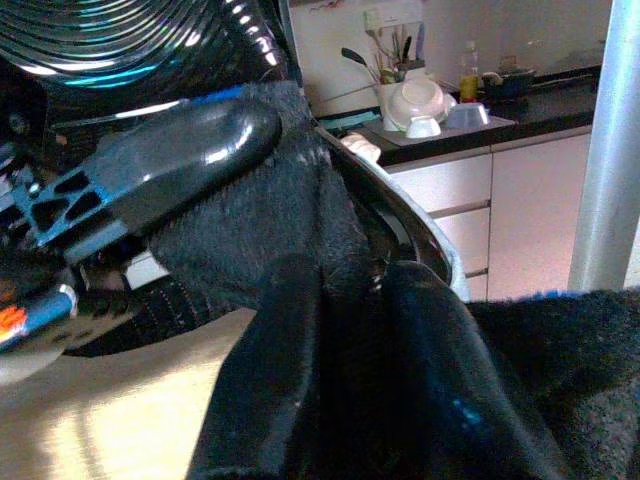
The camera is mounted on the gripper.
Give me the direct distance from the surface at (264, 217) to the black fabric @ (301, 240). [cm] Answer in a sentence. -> The surface at (264, 217) and the black fabric @ (301, 240) are 1.4 centimetres apart.
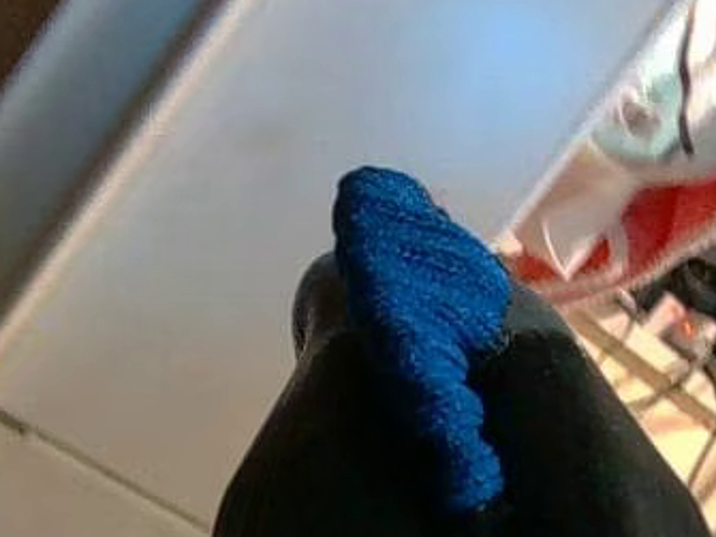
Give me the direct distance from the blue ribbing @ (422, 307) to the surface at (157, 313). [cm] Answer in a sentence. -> The blue ribbing @ (422, 307) and the surface at (157, 313) are 28.3 centimetres apart.
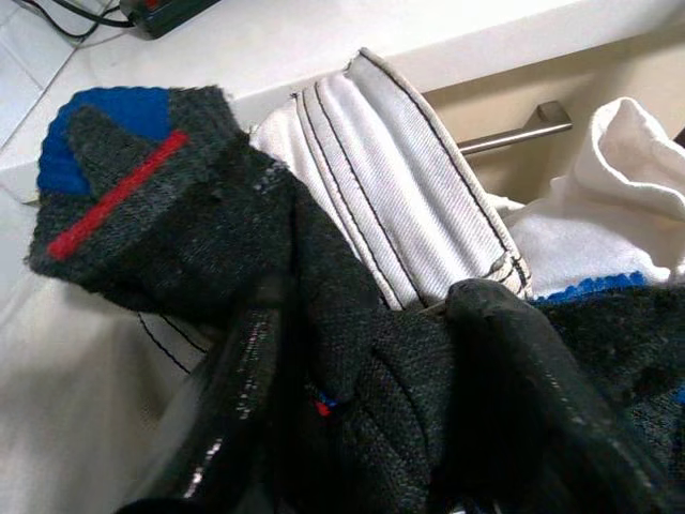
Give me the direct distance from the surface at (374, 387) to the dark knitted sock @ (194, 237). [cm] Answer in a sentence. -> The surface at (374, 387) and the dark knitted sock @ (194, 237) are 4.8 centimetres apart.
